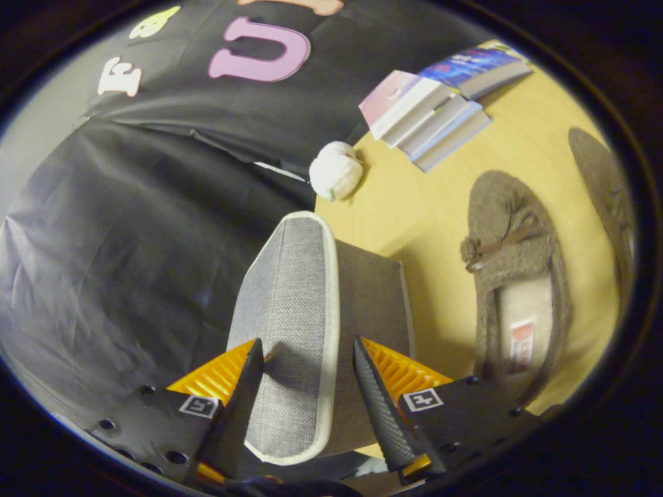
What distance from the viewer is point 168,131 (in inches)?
24.01

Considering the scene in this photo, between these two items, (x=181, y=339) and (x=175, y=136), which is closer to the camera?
(x=181, y=339)

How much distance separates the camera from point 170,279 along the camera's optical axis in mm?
481

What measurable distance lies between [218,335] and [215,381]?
51.7cm

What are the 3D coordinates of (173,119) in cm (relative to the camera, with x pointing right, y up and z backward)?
(-59.5, 60.0, -57.8)

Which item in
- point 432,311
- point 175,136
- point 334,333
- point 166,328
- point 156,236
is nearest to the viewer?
point 334,333

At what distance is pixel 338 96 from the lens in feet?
1.869

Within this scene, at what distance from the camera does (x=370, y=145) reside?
0.527 meters

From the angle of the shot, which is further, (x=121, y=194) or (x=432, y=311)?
(x=121, y=194)

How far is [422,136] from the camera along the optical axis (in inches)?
10.86

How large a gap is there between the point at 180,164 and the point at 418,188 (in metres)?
0.764

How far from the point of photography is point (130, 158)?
50.0cm

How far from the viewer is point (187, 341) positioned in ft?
1.441

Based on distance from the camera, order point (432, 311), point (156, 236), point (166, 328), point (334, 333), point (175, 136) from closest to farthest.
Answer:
1. point (334, 333)
2. point (432, 311)
3. point (166, 328)
4. point (156, 236)
5. point (175, 136)

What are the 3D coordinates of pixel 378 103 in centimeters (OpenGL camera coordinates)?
(9.7, 31.6, -34.3)

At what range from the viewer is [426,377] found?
84mm

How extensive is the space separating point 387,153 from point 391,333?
41.2 cm

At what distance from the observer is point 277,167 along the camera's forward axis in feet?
2.743

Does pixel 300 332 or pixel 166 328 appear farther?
pixel 166 328

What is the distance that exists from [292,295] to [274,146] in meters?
0.790

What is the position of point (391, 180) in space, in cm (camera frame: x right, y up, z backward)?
(11.5, 14.5, -39.7)

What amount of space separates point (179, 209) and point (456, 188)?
2.251 ft

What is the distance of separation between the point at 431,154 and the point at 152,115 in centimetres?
96.0
